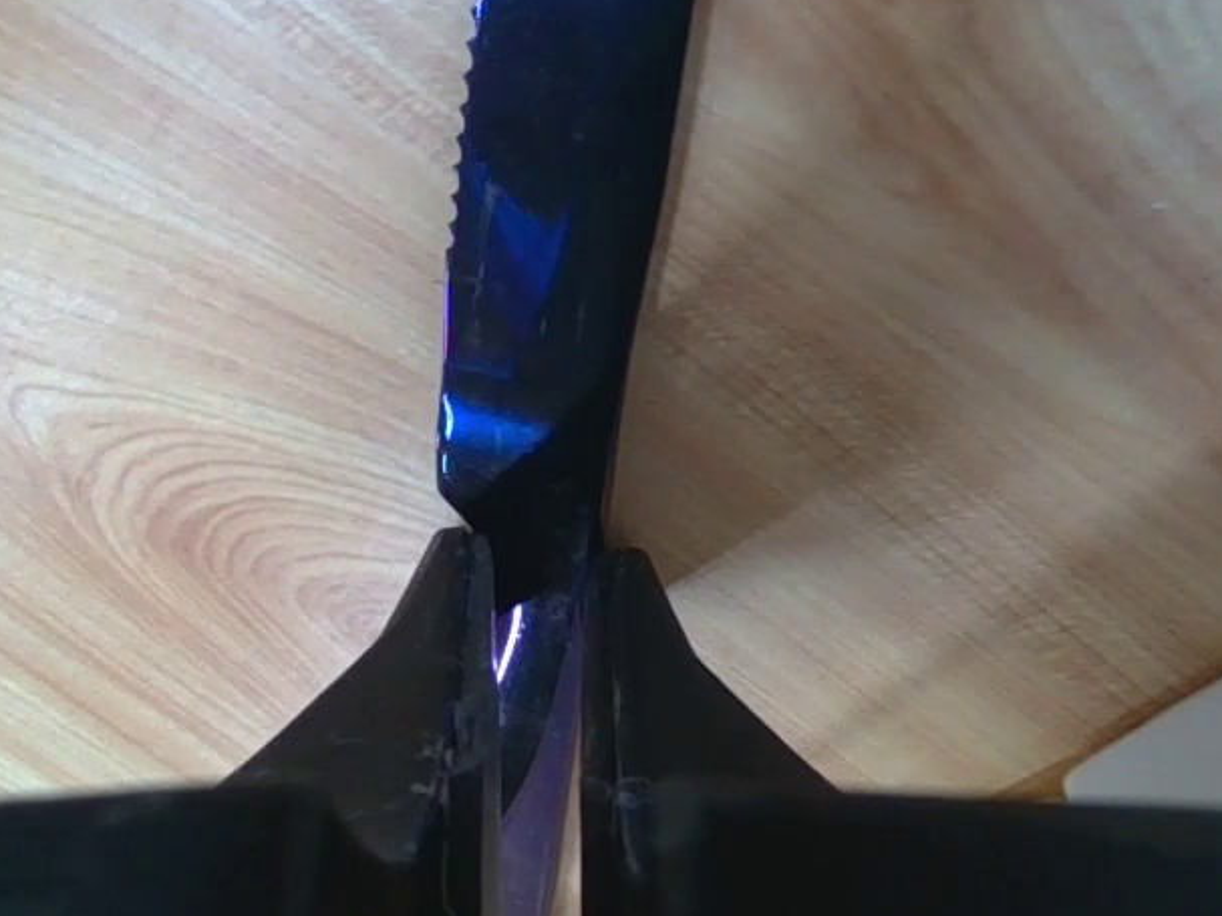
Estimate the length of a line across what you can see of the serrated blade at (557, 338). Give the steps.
True size: about 1.8 cm
Edge pixels: (447, 321), (630, 350)
Size in pixels = sqrt((630 - 447)^2 + (350 - 321)^2) = 185 px
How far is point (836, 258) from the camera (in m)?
0.12
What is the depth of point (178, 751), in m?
0.19
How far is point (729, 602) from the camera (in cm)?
15.2
